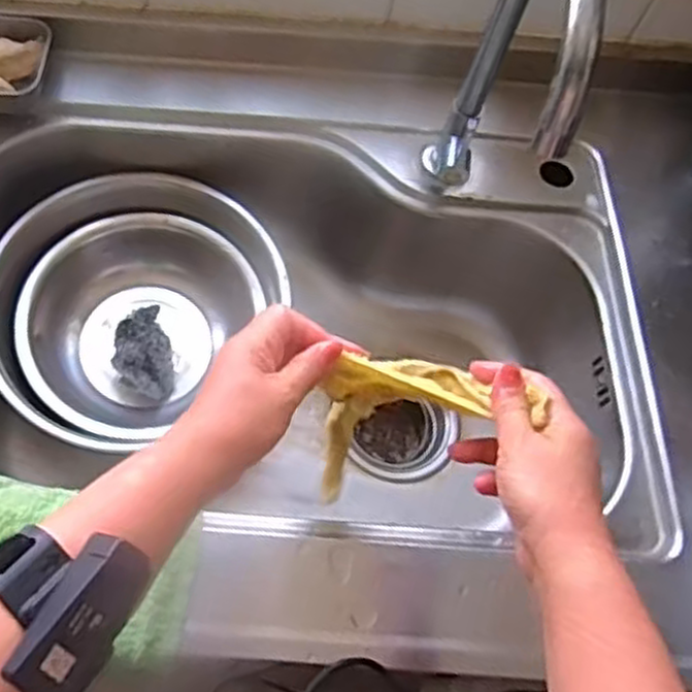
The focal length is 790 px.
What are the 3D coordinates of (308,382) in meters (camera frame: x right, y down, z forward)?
(-0.025, 0.020, 0.484)

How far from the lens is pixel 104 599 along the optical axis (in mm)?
335

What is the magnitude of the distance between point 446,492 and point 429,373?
0.315m

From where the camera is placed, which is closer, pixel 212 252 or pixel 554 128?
pixel 554 128

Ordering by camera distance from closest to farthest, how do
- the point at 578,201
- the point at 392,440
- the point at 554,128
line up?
1. the point at 554,128
2. the point at 578,201
3. the point at 392,440

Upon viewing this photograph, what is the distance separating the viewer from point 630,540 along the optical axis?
700 millimetres

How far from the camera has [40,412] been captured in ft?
2.411

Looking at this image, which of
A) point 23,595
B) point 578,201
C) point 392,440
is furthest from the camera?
point 392,440

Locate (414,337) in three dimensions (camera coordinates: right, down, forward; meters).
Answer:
(0.075, -0.014, 0.960)

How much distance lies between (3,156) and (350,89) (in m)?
0.429

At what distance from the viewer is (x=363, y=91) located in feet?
3.144

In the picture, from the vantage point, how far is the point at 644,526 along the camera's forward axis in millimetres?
700

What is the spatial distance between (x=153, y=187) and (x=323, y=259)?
0.236m

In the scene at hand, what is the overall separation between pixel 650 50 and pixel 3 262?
69.5cm

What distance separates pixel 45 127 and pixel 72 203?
0.084 meters

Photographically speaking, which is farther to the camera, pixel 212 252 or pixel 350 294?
pixel 350 294

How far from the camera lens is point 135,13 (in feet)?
2.518

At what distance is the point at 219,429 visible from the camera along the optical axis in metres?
0.442

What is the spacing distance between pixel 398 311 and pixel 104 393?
35.6cm

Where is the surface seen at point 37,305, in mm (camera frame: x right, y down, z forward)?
(-330, -44, 802)

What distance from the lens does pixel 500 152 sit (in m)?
0.868

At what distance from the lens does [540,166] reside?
2.725 feet

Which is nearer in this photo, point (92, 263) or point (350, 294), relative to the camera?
point (92, 263)
